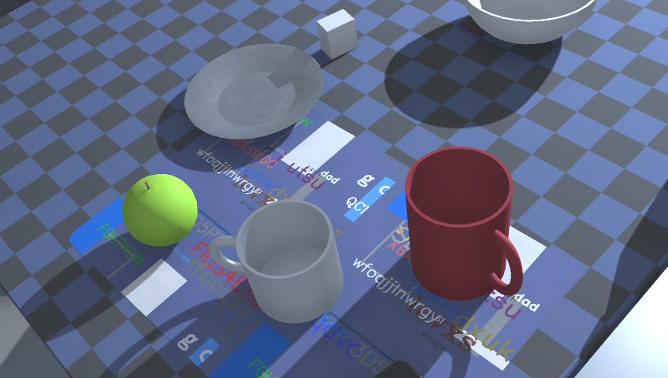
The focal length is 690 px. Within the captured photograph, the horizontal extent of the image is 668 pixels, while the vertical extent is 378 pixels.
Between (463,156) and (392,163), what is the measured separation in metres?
0.154

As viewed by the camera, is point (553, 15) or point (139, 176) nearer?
point (139, 176)

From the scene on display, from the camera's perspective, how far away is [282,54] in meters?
0.895

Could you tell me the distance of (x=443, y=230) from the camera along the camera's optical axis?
569mm

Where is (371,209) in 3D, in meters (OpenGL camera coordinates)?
(0.039, -0.022, -0.730)

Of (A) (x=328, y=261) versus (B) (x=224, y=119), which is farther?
(B) (x=224, y=119)

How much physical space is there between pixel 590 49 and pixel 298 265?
454 millimetres

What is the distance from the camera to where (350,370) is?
61.5cm

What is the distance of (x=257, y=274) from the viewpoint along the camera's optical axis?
1.975 feet

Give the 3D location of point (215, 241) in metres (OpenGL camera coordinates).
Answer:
(-0.111, -0.049, -0.648)

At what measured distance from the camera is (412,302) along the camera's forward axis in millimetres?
651

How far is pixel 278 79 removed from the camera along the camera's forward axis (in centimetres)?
88.1

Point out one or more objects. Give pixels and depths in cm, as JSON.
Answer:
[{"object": "mug", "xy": [284, 252], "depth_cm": 70.4}, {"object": "block", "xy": [337, 34], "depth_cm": 87.7}, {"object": "plate", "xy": [254, 91], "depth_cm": 87.2}]

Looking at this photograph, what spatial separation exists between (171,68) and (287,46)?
0.163 meters

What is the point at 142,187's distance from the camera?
699mm

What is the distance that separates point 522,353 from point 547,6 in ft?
1.627

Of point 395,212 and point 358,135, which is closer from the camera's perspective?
point 395,212

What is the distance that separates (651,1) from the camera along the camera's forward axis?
88.9 centimetres
